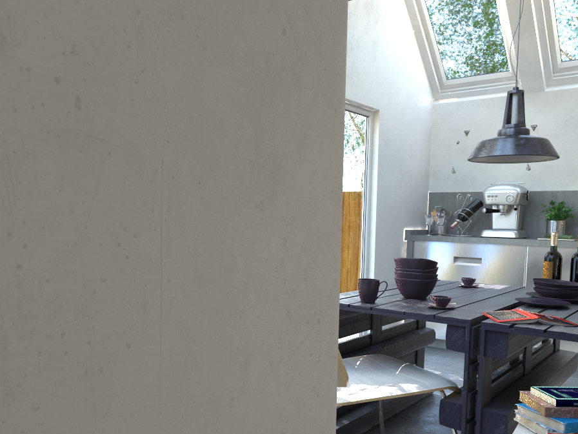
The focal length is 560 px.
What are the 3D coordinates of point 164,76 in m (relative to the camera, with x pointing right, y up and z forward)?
(-0.13, 0.15, 0.59)

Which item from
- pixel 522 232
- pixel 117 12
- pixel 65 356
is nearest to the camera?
pixel 65 356

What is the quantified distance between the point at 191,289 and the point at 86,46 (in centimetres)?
27

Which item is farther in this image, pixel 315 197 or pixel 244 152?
pixel 315 197

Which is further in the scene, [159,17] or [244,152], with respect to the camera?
[244,152]

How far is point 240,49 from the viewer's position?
0.70 m

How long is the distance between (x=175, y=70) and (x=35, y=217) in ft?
0.76

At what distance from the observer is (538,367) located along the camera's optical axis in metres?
3.08

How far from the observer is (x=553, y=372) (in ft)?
9.89

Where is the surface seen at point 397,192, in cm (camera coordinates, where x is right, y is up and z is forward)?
(99, 22, 543)

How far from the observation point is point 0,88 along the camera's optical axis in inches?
17.4

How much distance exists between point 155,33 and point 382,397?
2061mm

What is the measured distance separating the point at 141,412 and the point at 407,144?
524cm

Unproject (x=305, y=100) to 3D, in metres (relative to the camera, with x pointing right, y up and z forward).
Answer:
(0.02, 0.16, 0.81)

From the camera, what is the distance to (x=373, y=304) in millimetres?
2701

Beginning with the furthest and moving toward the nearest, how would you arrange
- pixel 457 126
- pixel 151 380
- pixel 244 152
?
pixel 457 126
pixel 244 152
pixel 151 380

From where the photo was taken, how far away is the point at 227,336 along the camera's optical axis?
2.23ft

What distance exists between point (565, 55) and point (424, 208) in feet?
5.74

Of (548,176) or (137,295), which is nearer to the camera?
(137,295)

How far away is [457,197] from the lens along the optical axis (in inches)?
219

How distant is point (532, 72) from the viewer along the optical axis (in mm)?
5405

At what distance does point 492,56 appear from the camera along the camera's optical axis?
5634 mm

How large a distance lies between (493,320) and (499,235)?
3052 mm
